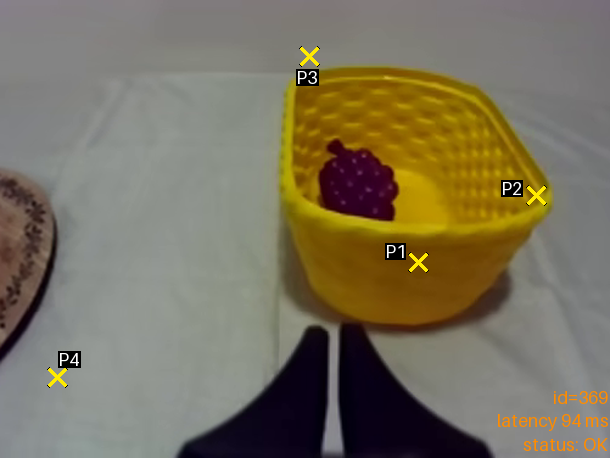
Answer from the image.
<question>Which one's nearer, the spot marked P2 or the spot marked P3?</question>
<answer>The spot marked P2</answer>
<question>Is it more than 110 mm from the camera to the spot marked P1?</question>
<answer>Yes</answer>
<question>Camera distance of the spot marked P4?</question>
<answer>282 mm</answer>
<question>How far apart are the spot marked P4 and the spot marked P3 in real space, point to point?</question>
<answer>510 mm</answer>
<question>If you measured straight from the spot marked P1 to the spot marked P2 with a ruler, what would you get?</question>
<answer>109 mm</answer>
